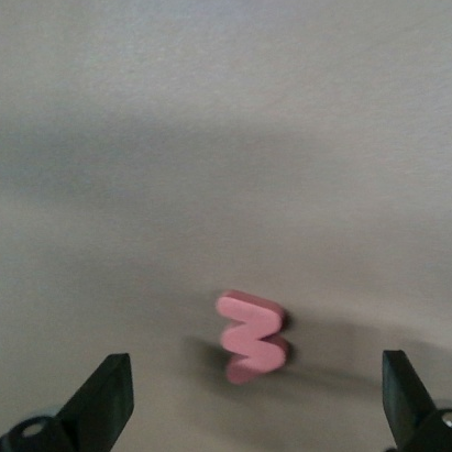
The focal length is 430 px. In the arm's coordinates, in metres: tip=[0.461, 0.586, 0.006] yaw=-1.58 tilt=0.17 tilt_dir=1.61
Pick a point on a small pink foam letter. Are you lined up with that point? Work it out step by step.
Small pink foam letter: at (251, 338)
Going straight down, the gripper lands at: (258, 357)
Error right in the image ≈ -0.003 m
Error up in the image ≈ 0.008 m
Image right, in the arm's axes = (cos(yaw), sin(yaw)) = (cos(-1.58), sin(-1.58)) = (-0.009, -1.000)
Image up, in the arm's axes = (-sin(yaw), cos(yaw)) = (1.000, -0.009)
Move = error right * image right + error up * image up = -0.003 * (-0.009, -1.000) + 0.008 * (1.000, -0.009) = (0.008, 0.003) m
Target = tip + move = (0.461, 0.586) + (0.008, 0.003) = (0.469, 0.589) m
Length of the move = sqrt(0.008^2 + 0.003^2) = 0.009 m
Lined up (within 0.02 m)? 0.009 < 0.02, so yes
